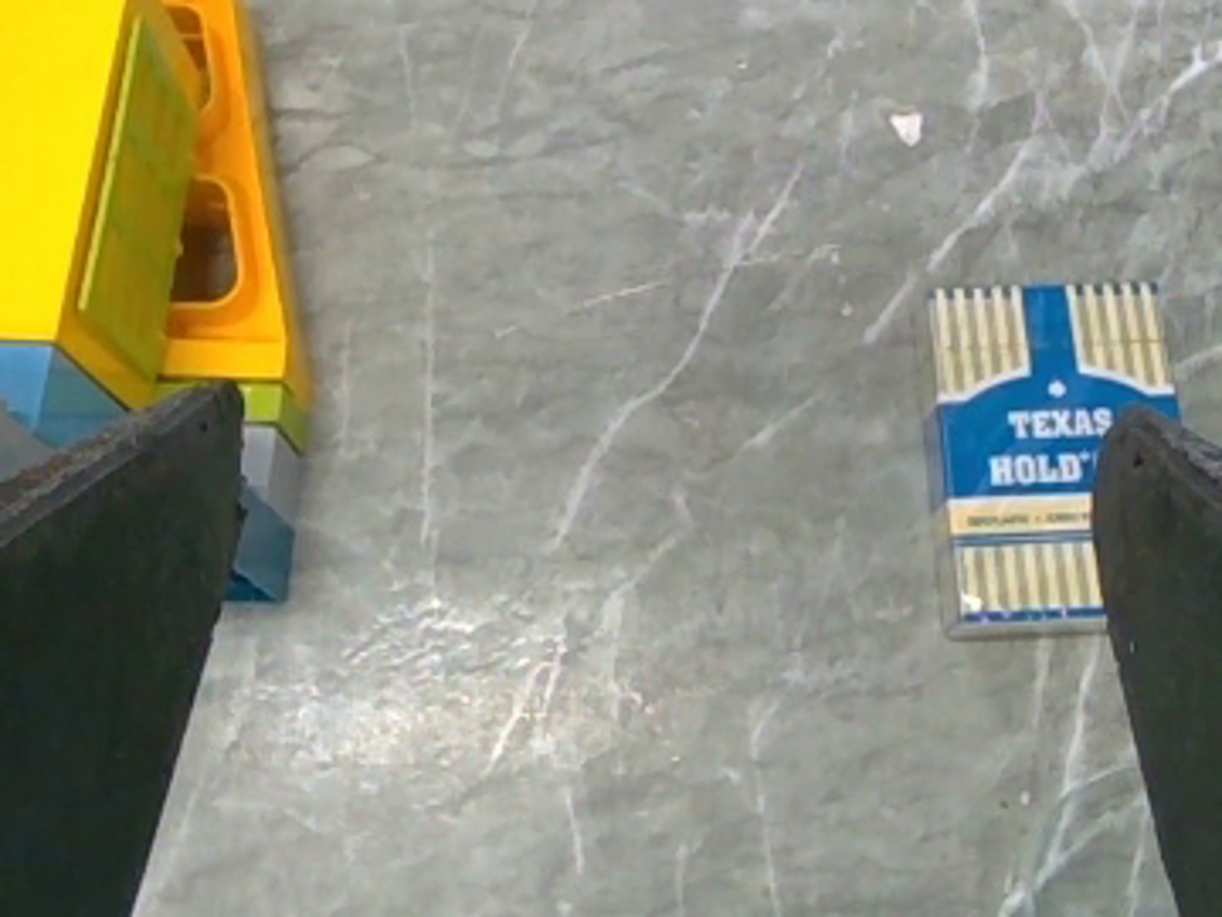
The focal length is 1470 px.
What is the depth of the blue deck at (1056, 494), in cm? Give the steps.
True size ≈ 9.2 cm
Edge pixels: (1051, 282), (1060, 629)
Size in pixels = √((1060 - 1051)² + (629 - 282)²) = 347 px
Distance from the camera = focal length · true size / size in pixels = 1470 · 9.2 / 347 = 39.0 cm
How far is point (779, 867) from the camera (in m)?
0.360
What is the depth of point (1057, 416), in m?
0.385
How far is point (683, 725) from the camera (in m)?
0.372
